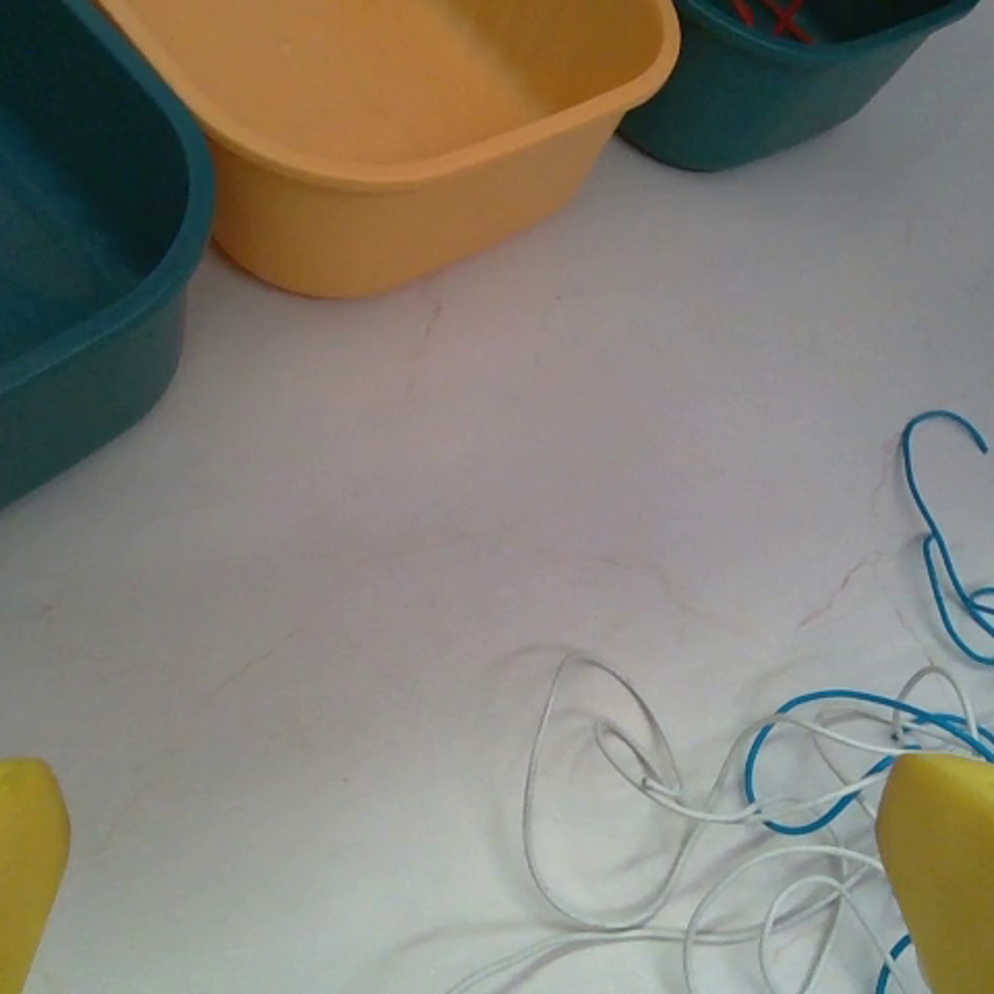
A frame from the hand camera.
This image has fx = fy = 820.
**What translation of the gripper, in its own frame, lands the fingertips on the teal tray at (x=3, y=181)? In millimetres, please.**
138 left; 52 up; 186 forward

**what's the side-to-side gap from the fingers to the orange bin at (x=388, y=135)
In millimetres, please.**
28 left

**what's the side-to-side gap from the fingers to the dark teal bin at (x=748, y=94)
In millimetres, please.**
96 right

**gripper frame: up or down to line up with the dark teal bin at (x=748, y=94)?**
up

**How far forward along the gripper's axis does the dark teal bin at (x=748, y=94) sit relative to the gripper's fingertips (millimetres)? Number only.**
240

